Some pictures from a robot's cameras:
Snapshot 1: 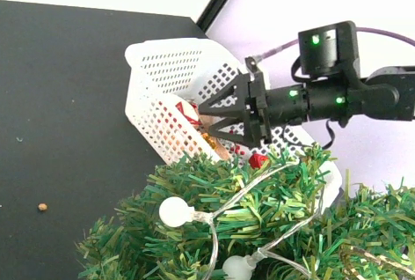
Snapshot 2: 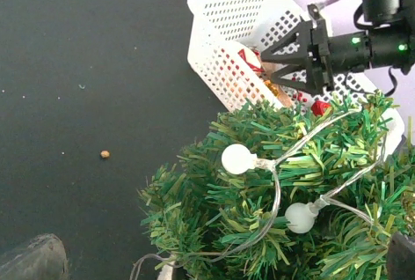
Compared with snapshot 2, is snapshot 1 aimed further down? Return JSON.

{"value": "no"}

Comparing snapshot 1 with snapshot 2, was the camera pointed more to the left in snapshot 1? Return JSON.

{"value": "no"}

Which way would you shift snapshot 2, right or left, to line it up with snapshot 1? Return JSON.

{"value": "left"}

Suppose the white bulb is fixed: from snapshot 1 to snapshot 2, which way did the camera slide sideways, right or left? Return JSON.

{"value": "left"}

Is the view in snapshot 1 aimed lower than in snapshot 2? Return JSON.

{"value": "no"}

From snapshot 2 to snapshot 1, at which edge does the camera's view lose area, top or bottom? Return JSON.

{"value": "bottom"}

